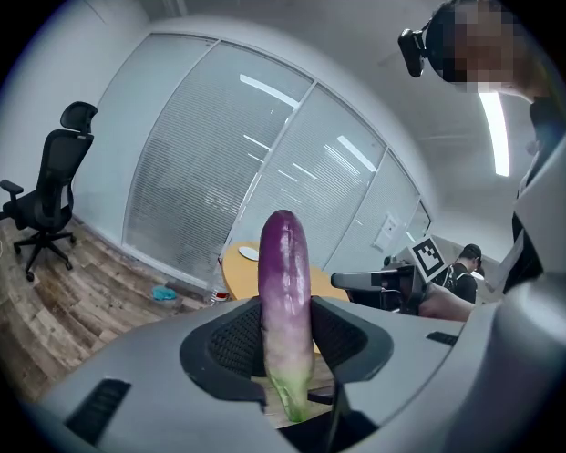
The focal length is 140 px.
**Question:** Which of point 191,210 and the eggplant at 287,304 is the camera farther from?
**Answer:** point 191,210

**Question:** Please report the distance between the lens and point 176,283. Give it in inches. Just the number.
**Answer:** 43.8

**Question:** For this image, is the camera closer to point 410,237 or not, when compared with point 355,111? Write 1 for yes and 0 for no.
**Answer:** 0

**Question:** Need depth of point 195,156 from the camera. Give it in inches. Just the number.
**Answer:** 38.6

**Question:** Point 191,210 and the eggplant at 287,304: distance in inches? Just the number.
**Answer:** 50.9

